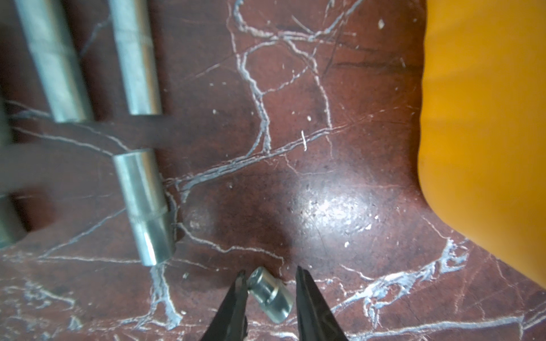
With zero at the image's left edge, would a horizontal ruler reading at the short socket located at (273, 297) exceed one at the silver socket located at (135, 164)?
[A] no [B] yes
[B] yes
If a wipe transition reveals the image starting from the left edge, is the gripper revealed after or before the silver socket located at (135, 164)?
[A] after [B] before
[A] after
